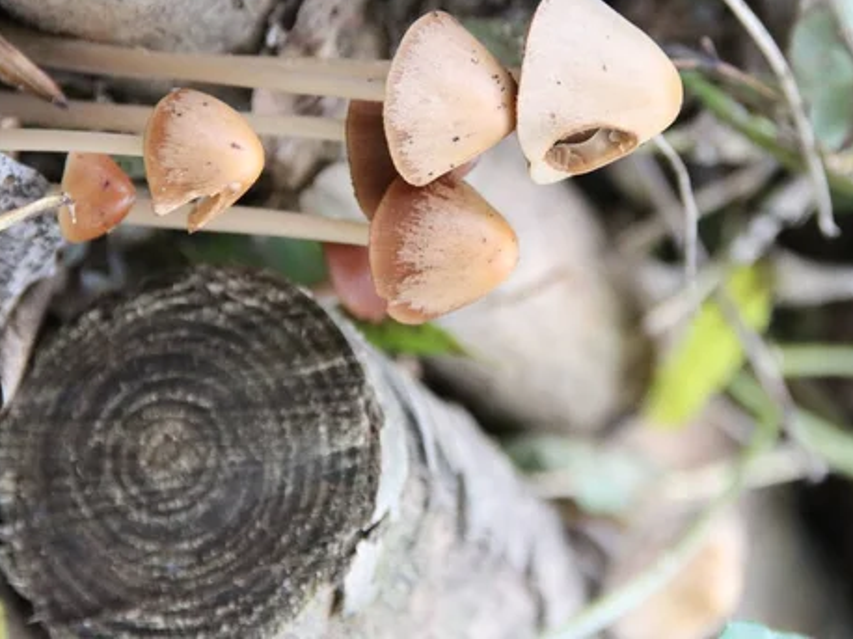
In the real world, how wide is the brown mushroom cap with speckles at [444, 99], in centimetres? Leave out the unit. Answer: 2.1
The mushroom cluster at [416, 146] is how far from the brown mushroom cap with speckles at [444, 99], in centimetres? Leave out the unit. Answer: 0.7
